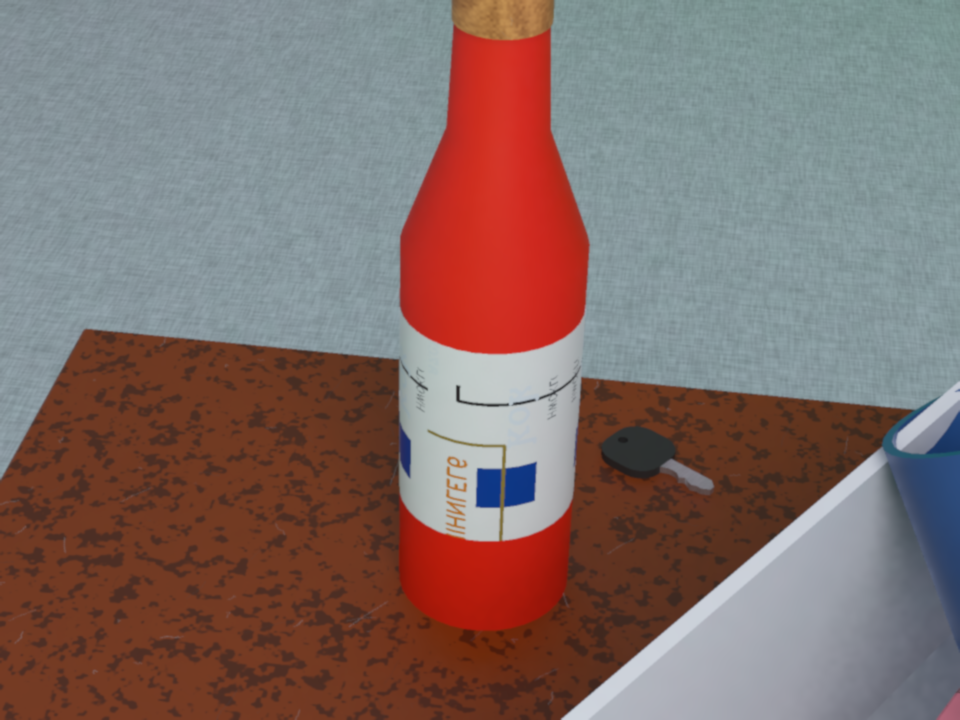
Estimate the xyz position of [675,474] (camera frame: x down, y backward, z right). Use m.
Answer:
(0.044, -0.729, 0.074)

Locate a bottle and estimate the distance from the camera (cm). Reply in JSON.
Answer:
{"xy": [491, 336], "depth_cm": 58.8}

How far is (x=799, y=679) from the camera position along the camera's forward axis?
559 millimetres

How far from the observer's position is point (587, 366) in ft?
7.17

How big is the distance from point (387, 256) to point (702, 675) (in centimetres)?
189.0

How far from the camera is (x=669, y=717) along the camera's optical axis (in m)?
0.49

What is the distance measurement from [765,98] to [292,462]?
212.1cm

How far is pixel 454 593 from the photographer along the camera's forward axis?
650 millimetres

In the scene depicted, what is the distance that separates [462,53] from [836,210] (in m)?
2.00

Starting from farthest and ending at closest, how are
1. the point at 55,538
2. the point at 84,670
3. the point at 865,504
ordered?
the point at 55,538 > the point at 84,670 > the point at 865,504

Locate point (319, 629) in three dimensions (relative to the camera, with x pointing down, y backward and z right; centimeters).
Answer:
(9.2, -65.6, -5.5)

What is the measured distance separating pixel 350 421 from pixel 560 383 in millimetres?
165

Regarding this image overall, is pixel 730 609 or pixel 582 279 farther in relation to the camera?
pixel 582 279

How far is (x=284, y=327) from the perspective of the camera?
223.5cm

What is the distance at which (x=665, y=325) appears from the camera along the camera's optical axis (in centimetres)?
225.9

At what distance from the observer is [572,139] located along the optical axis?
263.7cm

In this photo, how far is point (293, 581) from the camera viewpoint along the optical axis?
67.6 cm

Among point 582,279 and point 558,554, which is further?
point 558,554
